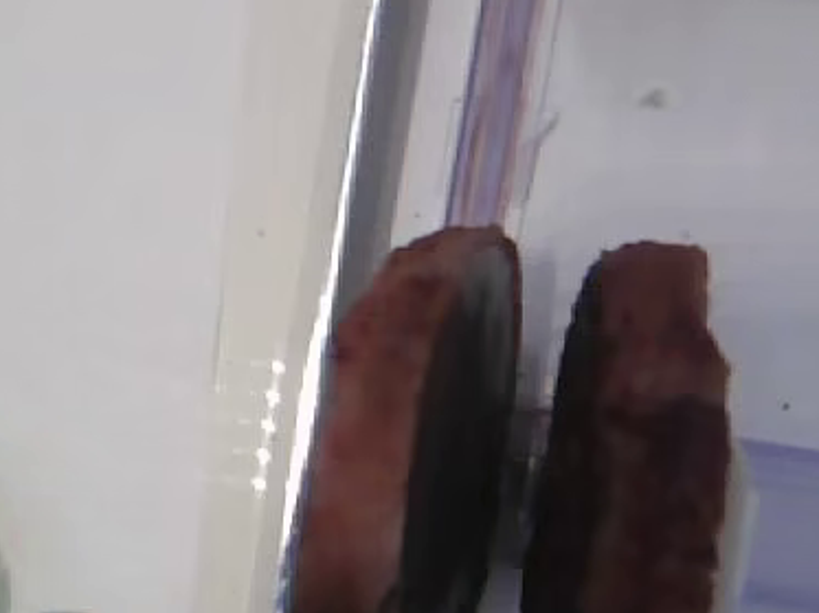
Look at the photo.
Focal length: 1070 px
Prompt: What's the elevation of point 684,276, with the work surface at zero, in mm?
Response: It's 69 millimetres up.

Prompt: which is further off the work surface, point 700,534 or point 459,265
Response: Point 700,534 is higher.

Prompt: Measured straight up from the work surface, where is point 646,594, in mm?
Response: Its height is 94 millimetres.

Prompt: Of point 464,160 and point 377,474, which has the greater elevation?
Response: Point 377,474 is higher.

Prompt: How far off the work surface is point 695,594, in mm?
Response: Its height is 95 millimetres.

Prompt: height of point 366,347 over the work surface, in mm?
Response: It's 86 millimetres up.

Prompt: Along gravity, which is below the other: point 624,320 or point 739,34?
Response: Point 739,34 is lower.

